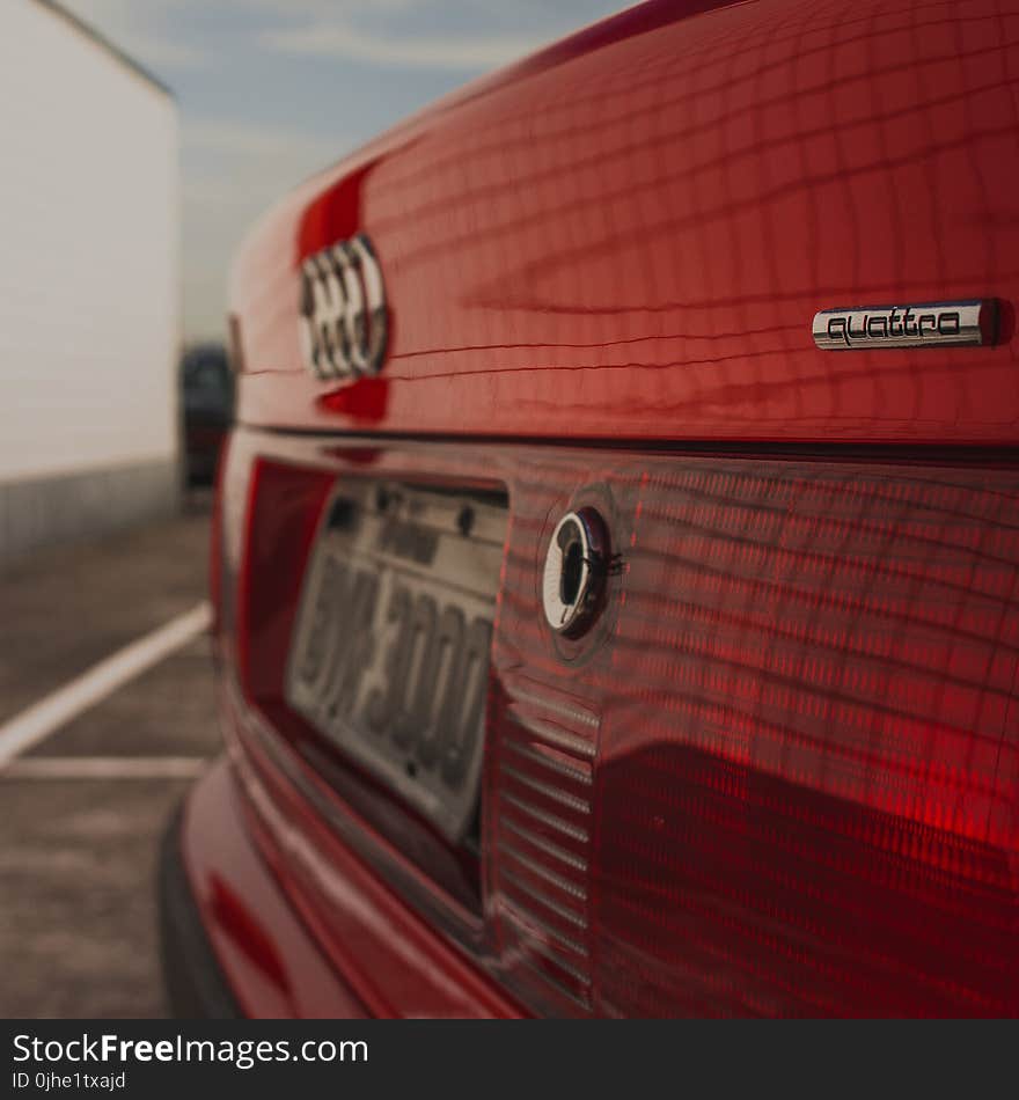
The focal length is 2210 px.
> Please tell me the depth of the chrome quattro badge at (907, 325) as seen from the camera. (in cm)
63
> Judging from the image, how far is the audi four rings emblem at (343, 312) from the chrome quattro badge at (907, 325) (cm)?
33
